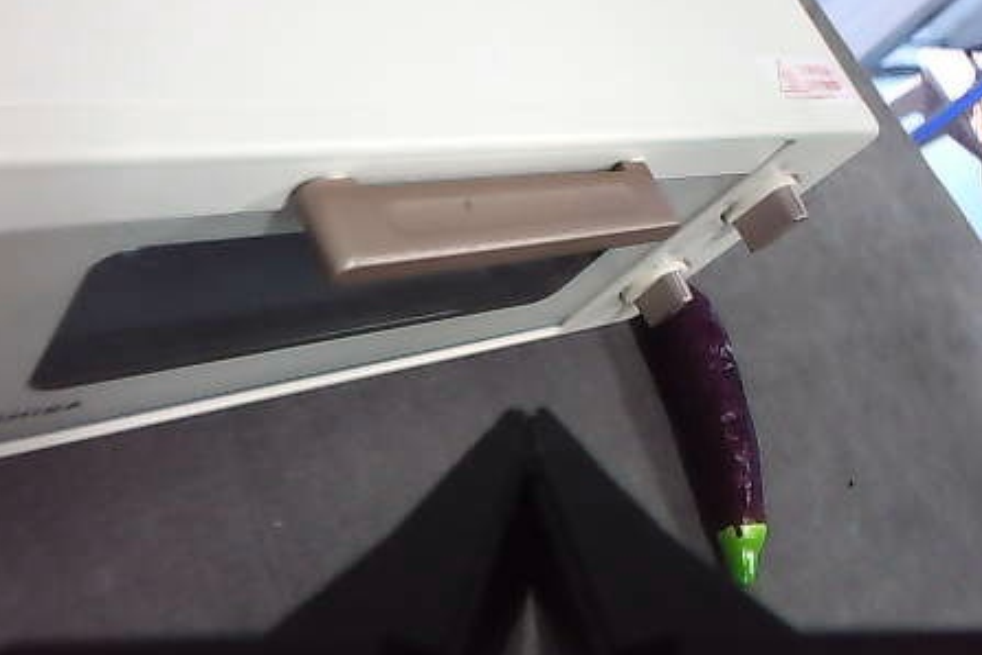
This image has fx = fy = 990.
depth to the handle near (425, 227): 10.5 in
L/R of the handle near (425, 227) w.r.t. gripper: left
